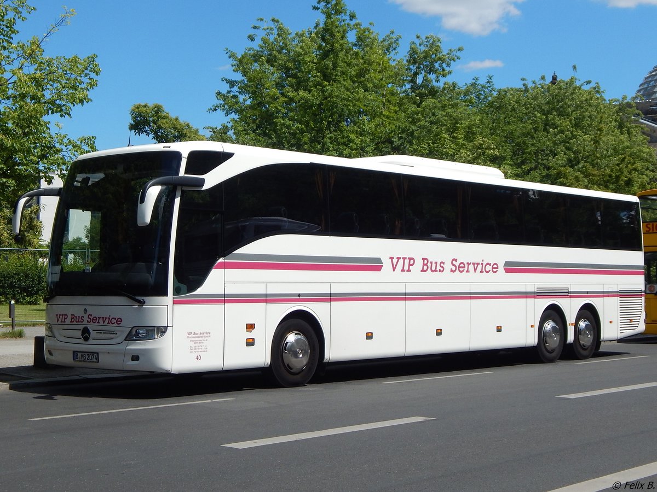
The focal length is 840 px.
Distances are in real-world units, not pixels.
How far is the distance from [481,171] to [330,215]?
15.7 feet

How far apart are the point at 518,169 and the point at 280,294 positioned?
114 ft

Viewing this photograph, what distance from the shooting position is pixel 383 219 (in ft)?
47.2

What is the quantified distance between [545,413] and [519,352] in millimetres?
10547

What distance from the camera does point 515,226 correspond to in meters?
17.2

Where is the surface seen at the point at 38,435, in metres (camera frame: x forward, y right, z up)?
(8.51, -2.93, -1.91)

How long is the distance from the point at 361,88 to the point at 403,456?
28883mm

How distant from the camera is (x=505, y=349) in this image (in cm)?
1716

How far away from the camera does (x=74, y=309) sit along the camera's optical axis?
11922mm

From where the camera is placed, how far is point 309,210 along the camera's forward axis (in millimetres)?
13148

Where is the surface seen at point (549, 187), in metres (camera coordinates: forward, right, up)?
(18.42, 4.82, 1.27)

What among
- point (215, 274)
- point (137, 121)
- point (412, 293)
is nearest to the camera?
point (215, 274)

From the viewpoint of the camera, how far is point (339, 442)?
8094 millimetres

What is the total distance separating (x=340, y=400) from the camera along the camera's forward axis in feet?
37.3

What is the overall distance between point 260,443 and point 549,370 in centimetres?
955

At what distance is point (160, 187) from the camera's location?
11.2m

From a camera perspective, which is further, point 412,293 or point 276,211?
point 412,293

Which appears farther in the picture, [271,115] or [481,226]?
[271,115]

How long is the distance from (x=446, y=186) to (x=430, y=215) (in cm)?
76

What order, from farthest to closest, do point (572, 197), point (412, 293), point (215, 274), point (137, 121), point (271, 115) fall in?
point (137, 121), point (271, 115), point (572, 197), point (412, 293), point (215, 274)

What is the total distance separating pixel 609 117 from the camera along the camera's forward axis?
6034cm

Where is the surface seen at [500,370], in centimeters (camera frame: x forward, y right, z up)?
(1630, 333, -242)

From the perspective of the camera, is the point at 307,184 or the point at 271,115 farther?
the point at 271,115
